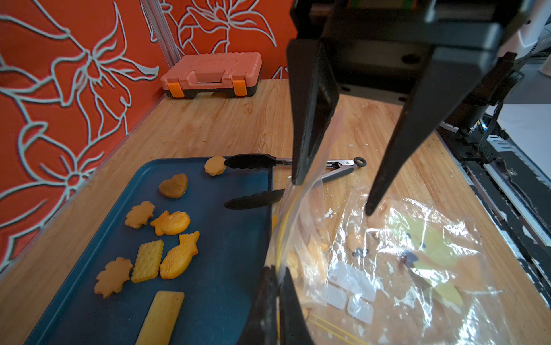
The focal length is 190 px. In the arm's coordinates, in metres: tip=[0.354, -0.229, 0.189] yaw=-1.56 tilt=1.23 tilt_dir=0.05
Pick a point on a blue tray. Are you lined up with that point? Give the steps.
Blue tray: at (232, 239)
Where the gripper would land, going straight down: (294, 323)
Gap right in the image ≈ -0.085 m
Gap up in the image ≈ 0.094 m
Image right, in the arm's axes = (cos(yaw), sin(yaw)) = (cos(-1.56), sin(-1.56)) = (0.011, -1.000)
Image up, in the arm's axes = (-sin(yaw), cos(yaw)) = (1.000, 0.011)
Move = gap right * image right + gap up * image up = -0.085 * (0.011, -1.000) + 0.094 * (1.000, 0.011) = (0.093, 0.086) m
New position = tip + move = (0.354, -0.229) + (0.093, 0.086) = (0.447, -0.143) m
Length of the move = sqrt(0.093^2 + 0.086^2) = 0.127 m
Lined up (within 0.02 m)? 0.127 >= 0.02, so no
